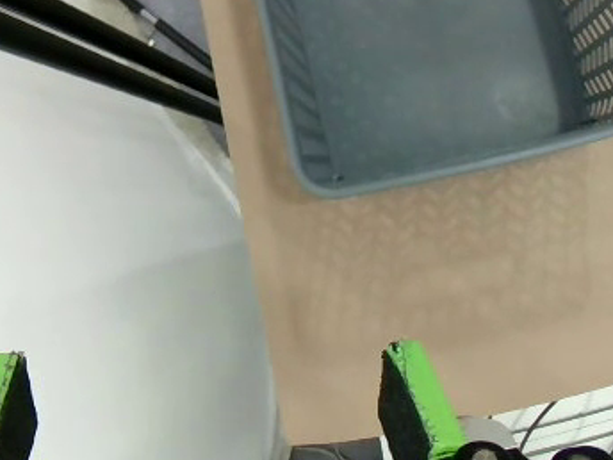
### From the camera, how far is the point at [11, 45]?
39.0 centimetres

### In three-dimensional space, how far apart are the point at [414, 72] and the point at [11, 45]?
29.1 centimetres

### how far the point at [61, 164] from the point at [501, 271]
62.0 centimetres

